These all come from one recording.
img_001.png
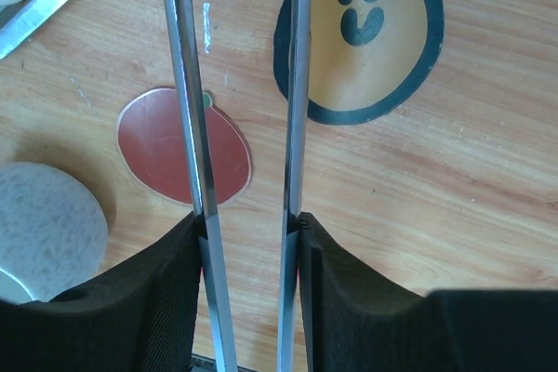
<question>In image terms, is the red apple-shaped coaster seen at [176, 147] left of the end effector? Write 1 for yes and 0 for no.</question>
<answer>1</answer>
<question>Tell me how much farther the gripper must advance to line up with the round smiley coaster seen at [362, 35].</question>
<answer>0.100 m</answer>
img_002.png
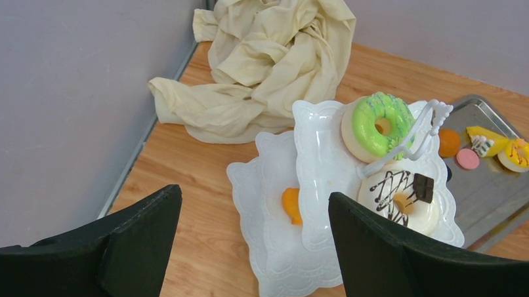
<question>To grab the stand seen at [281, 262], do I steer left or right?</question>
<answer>Right</answer>
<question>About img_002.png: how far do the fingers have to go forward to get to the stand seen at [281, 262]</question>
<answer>0.047 m</answer>
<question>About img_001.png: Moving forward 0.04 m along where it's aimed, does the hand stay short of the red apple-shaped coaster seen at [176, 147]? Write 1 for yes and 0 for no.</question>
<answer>1</answer>
